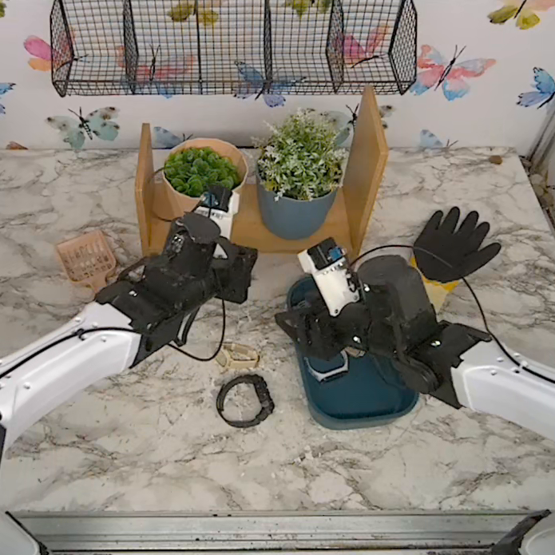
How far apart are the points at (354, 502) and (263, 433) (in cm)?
15.3
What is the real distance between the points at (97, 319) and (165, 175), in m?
0.39
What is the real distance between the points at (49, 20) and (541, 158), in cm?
98.4
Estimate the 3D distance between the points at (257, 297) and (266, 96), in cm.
40.4
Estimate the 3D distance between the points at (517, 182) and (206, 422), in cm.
77.5
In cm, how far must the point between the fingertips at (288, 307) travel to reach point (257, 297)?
16.6
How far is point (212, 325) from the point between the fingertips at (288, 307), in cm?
18.2
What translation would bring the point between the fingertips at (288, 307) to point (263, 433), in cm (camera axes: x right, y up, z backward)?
-3.4, -18.7, -2.3
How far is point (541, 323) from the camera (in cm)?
99.4
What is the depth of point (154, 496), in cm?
83.1
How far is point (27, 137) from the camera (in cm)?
124.2
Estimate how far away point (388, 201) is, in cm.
117.3
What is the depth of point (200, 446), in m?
0.87
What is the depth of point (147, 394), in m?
0.92
